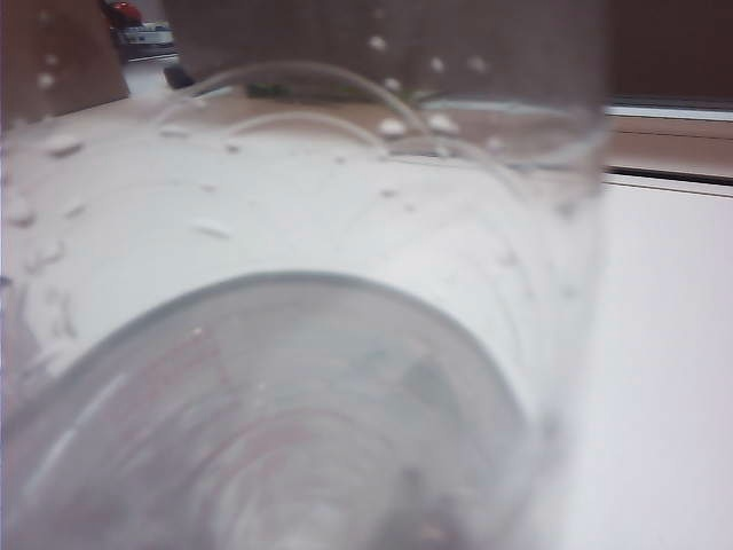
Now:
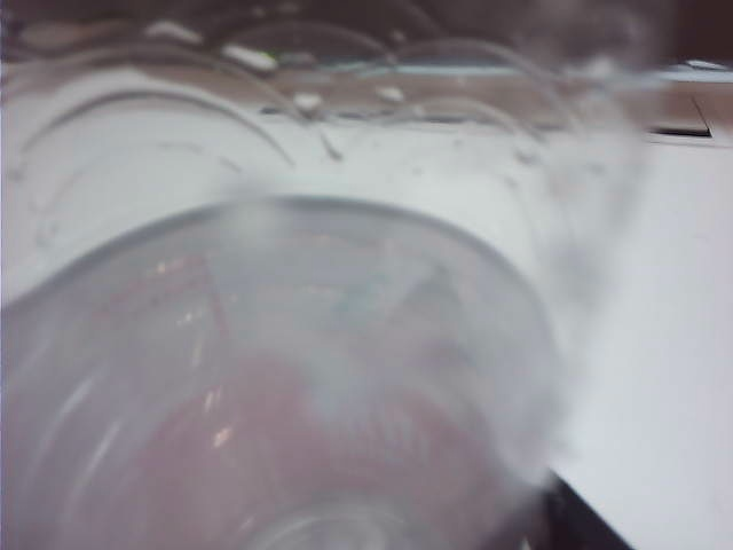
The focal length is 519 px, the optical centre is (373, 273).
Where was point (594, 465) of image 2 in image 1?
out of view
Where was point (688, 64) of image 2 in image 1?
out of view
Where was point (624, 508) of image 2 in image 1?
out of view
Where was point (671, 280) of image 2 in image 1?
out of view
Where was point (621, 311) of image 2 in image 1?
out of view
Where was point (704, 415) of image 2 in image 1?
out of view
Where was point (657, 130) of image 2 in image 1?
out of view
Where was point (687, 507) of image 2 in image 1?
out of view
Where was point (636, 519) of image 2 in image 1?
out of view
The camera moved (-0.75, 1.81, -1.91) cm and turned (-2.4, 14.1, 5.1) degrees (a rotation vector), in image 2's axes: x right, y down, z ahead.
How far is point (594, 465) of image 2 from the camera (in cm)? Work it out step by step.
Same point in image 1: out of view, so can't triangulate
Estimated depth ≈ 18.8 cm
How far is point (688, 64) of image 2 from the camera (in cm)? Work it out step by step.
Same point in image 1: out of view, so can't triangulate
Estimated depth ≈ 48.5 cm
